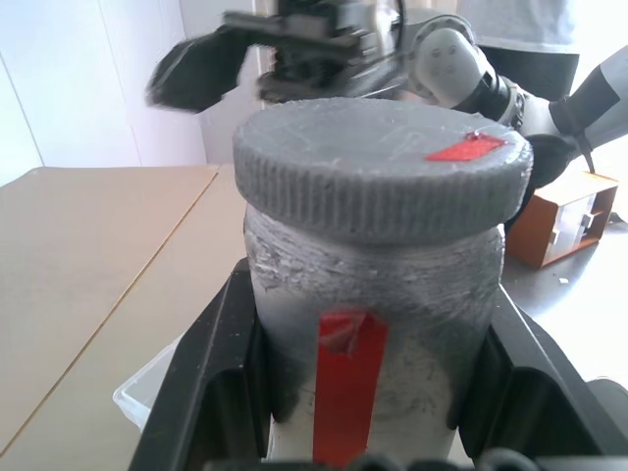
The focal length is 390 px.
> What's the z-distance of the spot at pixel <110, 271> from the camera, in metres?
The camera is 0.452m from the spot at pixel <110, 271>.
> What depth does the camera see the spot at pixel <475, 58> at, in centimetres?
Around 28.9cm.
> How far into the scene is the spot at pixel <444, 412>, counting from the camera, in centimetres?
Somewhere near 6.8cm.
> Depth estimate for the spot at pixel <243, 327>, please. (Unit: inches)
It's roughly 2.5in from the lens.
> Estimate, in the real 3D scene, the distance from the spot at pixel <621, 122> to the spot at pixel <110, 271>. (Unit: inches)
About 20.7in.
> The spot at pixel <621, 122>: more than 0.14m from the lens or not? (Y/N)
Y.
